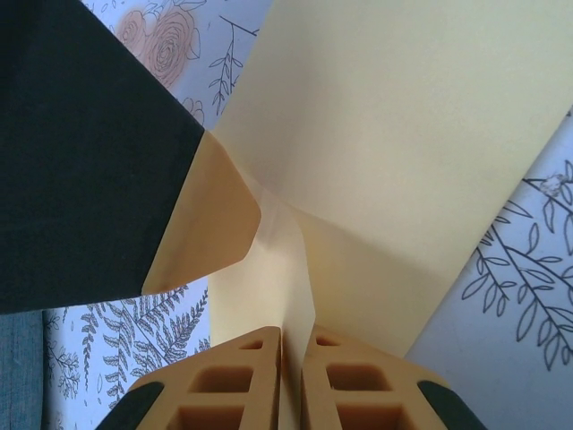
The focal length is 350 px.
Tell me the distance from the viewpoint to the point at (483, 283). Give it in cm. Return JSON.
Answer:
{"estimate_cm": 7.5}
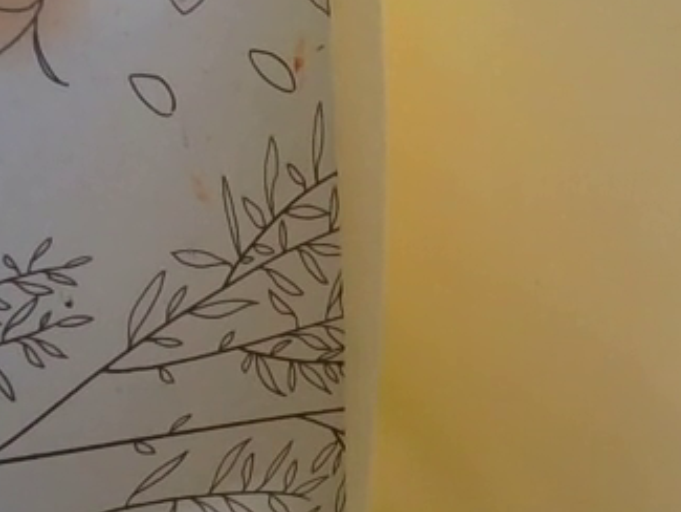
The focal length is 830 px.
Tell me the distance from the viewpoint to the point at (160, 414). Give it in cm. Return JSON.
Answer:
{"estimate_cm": 10.1}
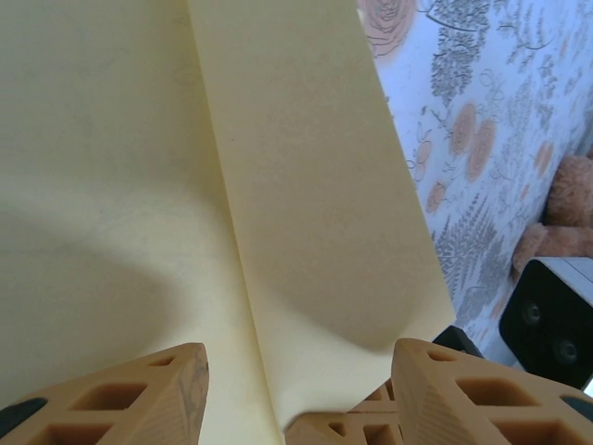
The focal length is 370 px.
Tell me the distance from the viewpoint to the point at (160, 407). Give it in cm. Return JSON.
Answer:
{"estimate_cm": 6.5}
